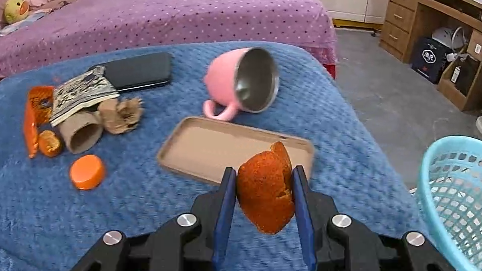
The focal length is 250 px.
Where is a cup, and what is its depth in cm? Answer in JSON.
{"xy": [230, 75], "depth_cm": 26.5}
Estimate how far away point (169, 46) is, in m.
0.432
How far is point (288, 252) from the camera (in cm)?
16.6
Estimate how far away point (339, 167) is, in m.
0.241
